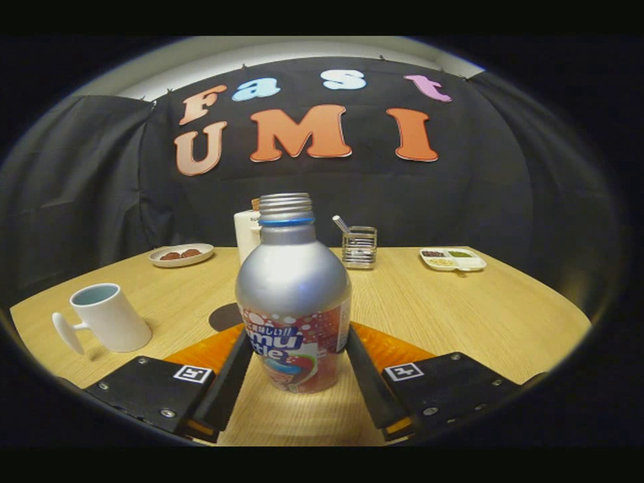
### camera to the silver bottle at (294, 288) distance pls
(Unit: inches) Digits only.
4.0

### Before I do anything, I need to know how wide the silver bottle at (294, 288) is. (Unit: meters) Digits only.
0.062

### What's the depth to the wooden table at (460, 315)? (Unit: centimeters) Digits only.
23.6

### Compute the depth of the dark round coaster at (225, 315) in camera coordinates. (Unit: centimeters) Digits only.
30.3

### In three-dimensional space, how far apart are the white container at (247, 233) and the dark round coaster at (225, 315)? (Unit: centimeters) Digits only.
22.9

